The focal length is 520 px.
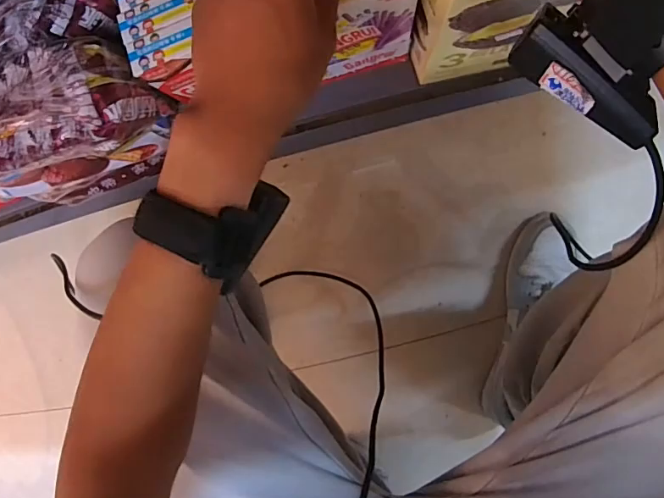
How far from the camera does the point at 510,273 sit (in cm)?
62.2

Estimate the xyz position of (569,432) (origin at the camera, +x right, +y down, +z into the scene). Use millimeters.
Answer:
(143, 108, 274)

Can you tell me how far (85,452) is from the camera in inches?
9.08

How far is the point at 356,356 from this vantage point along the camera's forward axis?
0.648m

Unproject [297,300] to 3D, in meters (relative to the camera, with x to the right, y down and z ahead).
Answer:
(-0.043, 0.064, 0.656)

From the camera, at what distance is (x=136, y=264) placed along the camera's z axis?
244mm

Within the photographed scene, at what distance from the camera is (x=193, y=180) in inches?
9.56

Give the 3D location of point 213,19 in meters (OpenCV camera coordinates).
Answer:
(-0.058, -0.116, 0.241)

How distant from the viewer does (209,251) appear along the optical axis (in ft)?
0.798

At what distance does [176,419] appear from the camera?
0.262 meters

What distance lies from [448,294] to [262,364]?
309mm

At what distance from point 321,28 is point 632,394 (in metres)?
0.257

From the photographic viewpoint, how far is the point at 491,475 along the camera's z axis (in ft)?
1.035

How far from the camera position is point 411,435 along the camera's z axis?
651 mm
